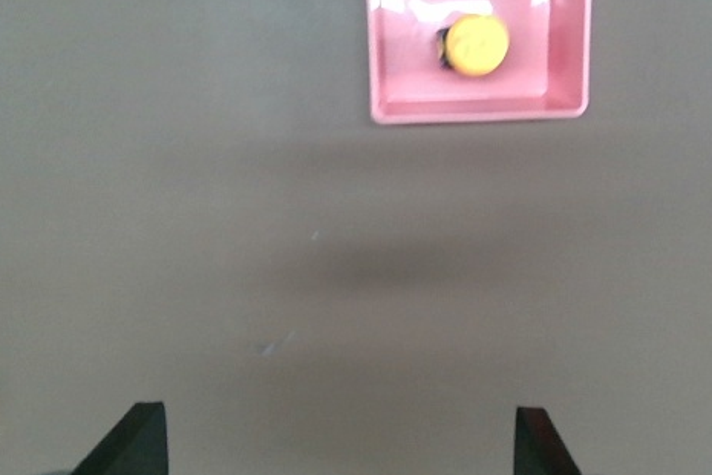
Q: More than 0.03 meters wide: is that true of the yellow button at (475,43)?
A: Yes.
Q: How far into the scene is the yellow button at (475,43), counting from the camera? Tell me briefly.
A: The estimated depth of the yellow button at (475,43) from the camera is 376 millimeters.
